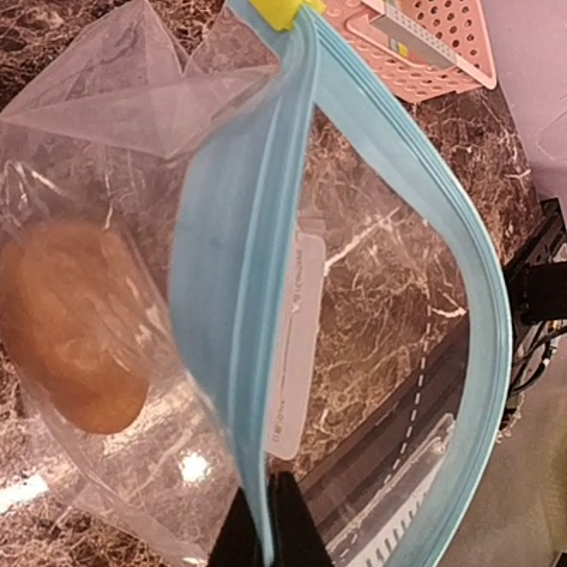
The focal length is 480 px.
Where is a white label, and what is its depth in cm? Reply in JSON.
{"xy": [299, 320], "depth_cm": 28.9}
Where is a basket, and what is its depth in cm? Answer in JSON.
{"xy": [433, 17], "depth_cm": 38.9}
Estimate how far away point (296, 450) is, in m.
0.273
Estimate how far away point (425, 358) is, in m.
0.360
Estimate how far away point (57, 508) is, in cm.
18.9
